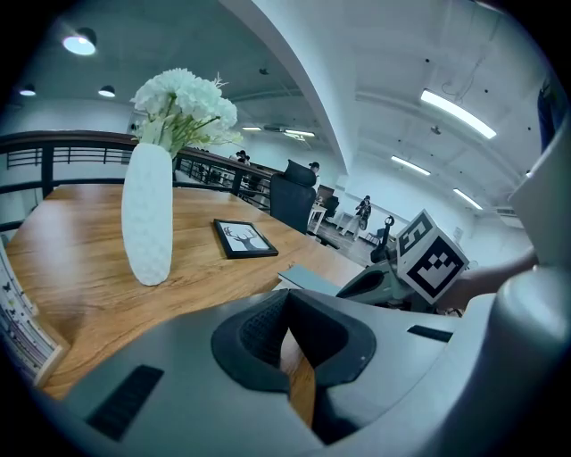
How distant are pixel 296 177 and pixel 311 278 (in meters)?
0.930

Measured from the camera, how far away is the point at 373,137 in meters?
3.439

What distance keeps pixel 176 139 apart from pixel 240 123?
7.207 metres

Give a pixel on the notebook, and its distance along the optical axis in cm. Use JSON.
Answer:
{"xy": [311, 278], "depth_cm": 34.3}

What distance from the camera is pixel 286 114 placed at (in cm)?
380.7

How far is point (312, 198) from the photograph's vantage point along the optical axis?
124.0cm

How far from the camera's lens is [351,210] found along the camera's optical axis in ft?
16.549

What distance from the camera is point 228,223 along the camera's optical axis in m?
0.460

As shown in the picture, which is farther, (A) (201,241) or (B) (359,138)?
(B) (359,138)

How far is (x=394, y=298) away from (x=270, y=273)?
25.8cm

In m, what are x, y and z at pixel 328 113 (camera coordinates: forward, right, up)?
(1.678, 0.664, 1.739)

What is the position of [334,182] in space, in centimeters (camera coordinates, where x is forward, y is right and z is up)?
(513.9, 195.1, 176.4)

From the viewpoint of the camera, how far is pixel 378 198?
4.510 metres

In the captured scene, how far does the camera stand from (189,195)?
57.8 centimetres

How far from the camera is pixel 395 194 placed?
4.204 m

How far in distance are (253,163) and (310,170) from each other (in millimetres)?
5274

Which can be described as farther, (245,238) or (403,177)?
(403,177)

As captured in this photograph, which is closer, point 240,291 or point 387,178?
point 240,291
